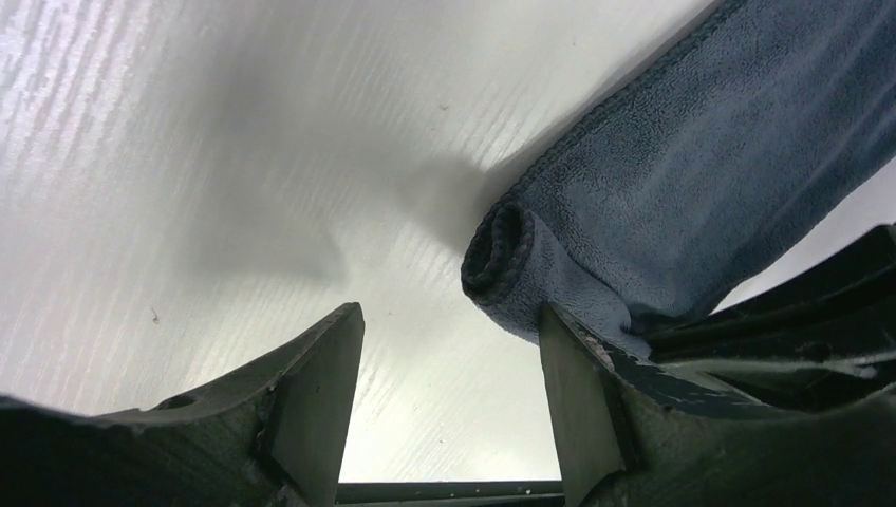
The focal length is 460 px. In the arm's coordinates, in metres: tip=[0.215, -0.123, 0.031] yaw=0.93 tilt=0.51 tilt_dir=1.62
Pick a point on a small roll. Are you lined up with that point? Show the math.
Small roll: pixel (495, 249)
Where the gripper would land: (420, 269)
Offset right in the image ~ 0.021 m
Offset up in the image ~ 0.014 m
Image right, in the arm's axes = (cos(yaw), sin(yaw)) = (cos(0.93), sin(0.93)) = (0.598, 0.802)
Image up, in the arm's axes = (-sin(yaw), cos(yaw)) = (-0.802, 0.598)
Move = offset right * image right + offset up * image up = 0.021 * (0.598, 0.802) + 0.014 * (-0.802, 0.598) = (0.001, 0.025) m
Target = tip + move = (0.215, -0.123) + (0.001, 0.025) = (0.216, -0.098) m
Length of the move = sqrt(0.001**2 + 0.025**2) = 0.025 m
Lined up (within 0.02 m)? 0.025 >= 0.02, so no
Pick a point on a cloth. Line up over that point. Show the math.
Cloth: pixel (697, 190)
Where the gripper would land: (420, 269)
Offset right in the image ~ 0.125 m
Offset up in the image ~ 0.013 m
Image right, in the arm's axes = (cos(yaw), sin(yaw)) = (cos(0.93), sin(0.93)) = (0.598, 0.802)
Image up, in the arm's axes = (-sin(yaw), cos(yaw)) = (-0.802, 0.598)
Move = offset right * image right + offset up * image up = 0.125 * (0.598, 0.802) + 0.013 * (-0.802, 0.598) = (0.064, 0.108) m
Target = tip + move = (0.215, -0.123) + (0.064, 0.108) = (0.279, -0.015) m
Length of the move = sqrt(0.064**2 + 0.108**2) = 0.126 m
Lined up before the move (within 0.02 m)? 0.126 >= 0.02, so no
